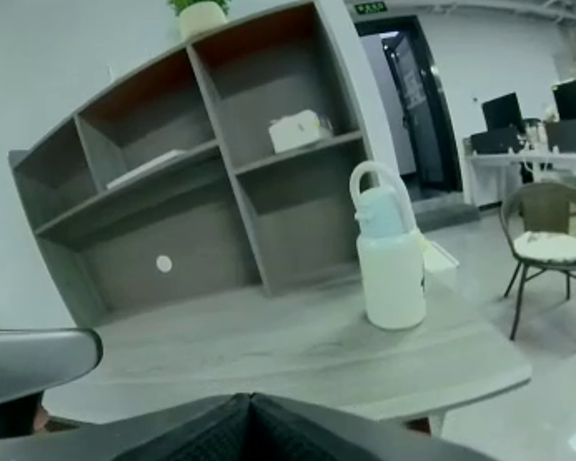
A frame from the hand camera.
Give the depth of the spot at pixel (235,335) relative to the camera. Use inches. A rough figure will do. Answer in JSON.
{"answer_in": 15}
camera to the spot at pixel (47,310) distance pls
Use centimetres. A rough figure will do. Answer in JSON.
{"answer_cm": 49}
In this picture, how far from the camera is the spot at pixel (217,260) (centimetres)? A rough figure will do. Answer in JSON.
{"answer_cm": 62}
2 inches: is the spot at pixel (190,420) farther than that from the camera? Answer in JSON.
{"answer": true}
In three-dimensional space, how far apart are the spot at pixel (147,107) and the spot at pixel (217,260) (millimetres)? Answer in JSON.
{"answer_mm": 424}
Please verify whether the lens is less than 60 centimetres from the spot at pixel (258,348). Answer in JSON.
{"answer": true}
